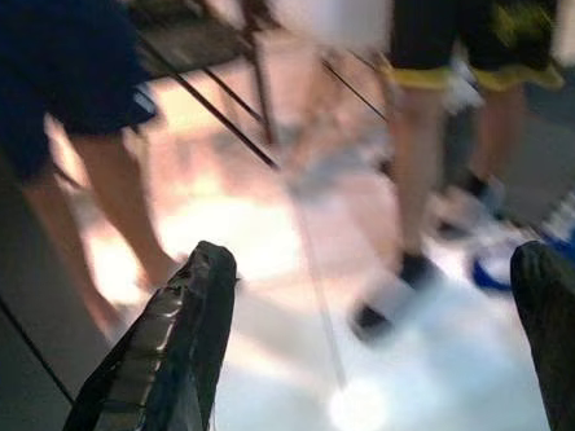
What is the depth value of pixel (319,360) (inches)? Pixel (319,360) sits about 42.0 in away.
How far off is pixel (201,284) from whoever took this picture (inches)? Approximately 3.5 in.
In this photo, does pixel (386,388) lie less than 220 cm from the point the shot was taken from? Yes.
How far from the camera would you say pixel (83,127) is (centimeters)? The camera is 95.4 cm from pixel (83,127).
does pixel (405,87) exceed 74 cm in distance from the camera Yes.
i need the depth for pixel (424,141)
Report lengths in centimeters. That's 102.2 cm.
